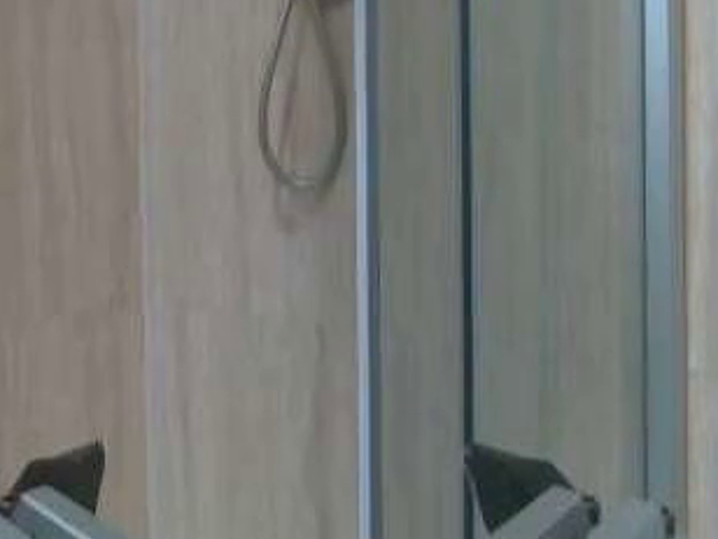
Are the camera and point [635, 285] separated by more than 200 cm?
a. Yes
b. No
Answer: b
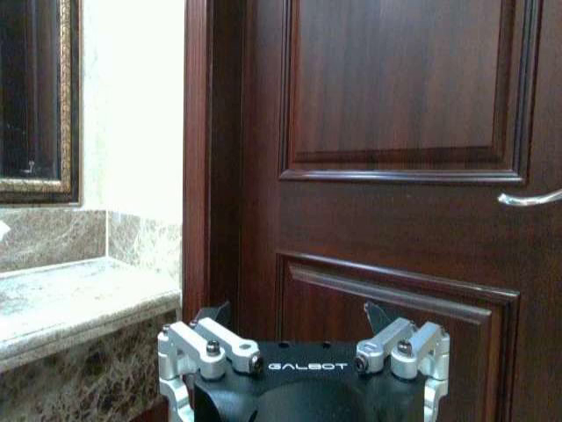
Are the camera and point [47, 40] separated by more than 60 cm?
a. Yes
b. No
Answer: a
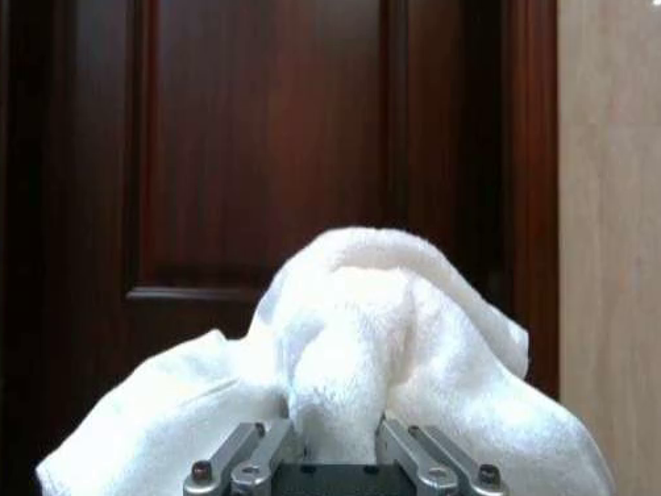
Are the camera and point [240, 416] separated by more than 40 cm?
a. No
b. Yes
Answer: a
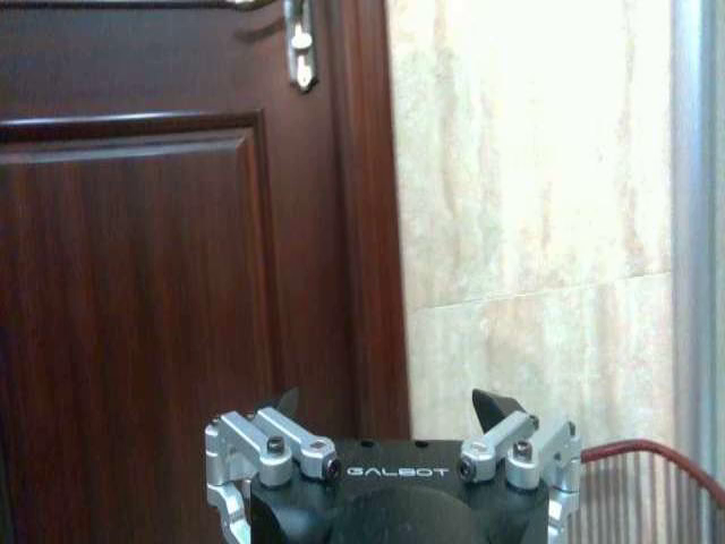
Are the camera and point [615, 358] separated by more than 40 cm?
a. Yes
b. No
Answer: a
